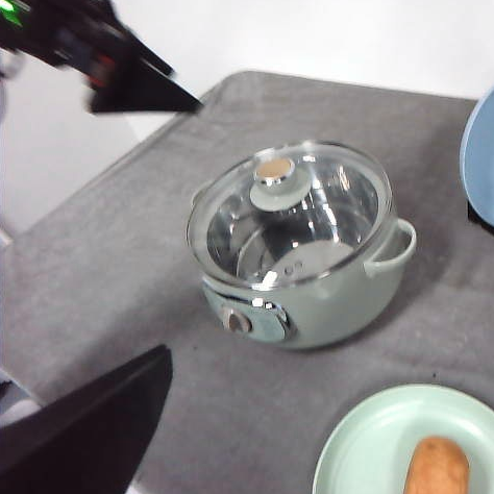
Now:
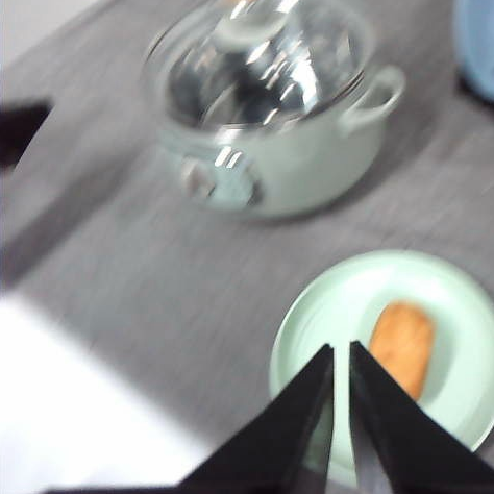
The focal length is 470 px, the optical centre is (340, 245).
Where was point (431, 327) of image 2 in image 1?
[466, 464]
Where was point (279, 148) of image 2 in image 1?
[312, 292]
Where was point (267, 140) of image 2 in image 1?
[299, 288]
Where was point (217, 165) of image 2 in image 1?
[256, 308]
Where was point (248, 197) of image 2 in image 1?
[282, 336]
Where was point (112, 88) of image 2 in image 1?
[154, 223]
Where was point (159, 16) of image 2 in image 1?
[197, 155]
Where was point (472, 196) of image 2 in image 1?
[493, 322]
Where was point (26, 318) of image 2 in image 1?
hidden
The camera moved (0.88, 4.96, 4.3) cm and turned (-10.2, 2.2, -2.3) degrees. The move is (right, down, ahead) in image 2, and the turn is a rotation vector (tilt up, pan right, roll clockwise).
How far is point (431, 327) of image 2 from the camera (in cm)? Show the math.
In image 1: (466, 464)
Lens distortion: small
With the camera's turn undone = (466, 464) rotated by (10.2, -2.2, 2.3) degrees = (433, 372)
Shift in y = 372 - 327 = 45 px
Pixels from centre = 372 - 245 = 127 px
Depth = (focal length * move down - pixels from centre * move ahead) / shift = (470 * 4.96 - 127 * 4.3) / 45 = (2331.2 - 546.1) / 45 = 1785.1 / 45 = 39.7 cm
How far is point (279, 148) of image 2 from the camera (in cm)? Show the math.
In image 1: (312, 292)
Lens distortion: small
With the camera's turn undone = (312, 292) rotated by (10.2, -2.2, 2.3) degrees = (294, 207)
Shift in y = 207 - 148 = 59 px
Pixels from centre = 207 - 245 = -38 px
Depth = (focal length * move down - pixels from centre * move ahead) / shift = (470 * 4.96 - (-38) * 4.3) / 59 = (2331.2 - (-163.4)) / 59 = 2494.6 / 59 = 42.3 cm
